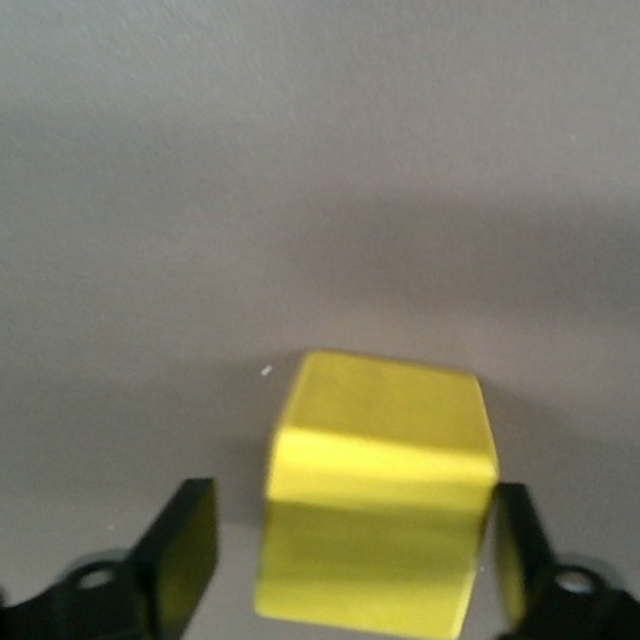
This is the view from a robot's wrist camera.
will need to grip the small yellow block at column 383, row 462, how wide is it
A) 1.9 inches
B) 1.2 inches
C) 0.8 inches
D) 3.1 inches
A
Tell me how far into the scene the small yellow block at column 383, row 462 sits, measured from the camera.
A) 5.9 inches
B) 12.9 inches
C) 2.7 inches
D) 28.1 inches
A
